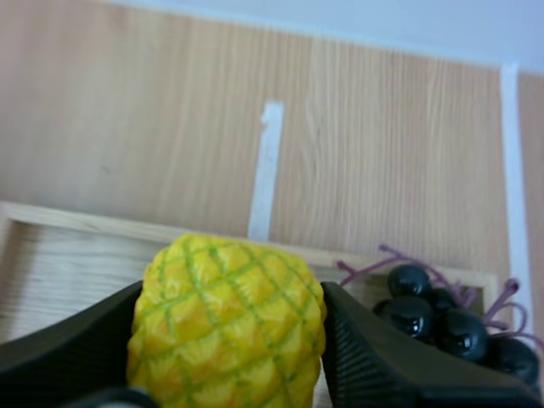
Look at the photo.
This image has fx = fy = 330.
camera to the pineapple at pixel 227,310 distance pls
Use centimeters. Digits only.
8.5
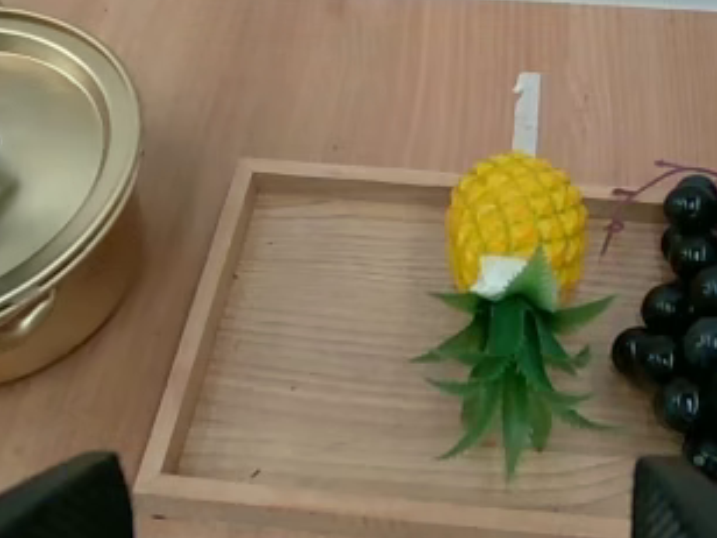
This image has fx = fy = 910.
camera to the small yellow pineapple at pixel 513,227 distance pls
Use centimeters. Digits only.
33.6
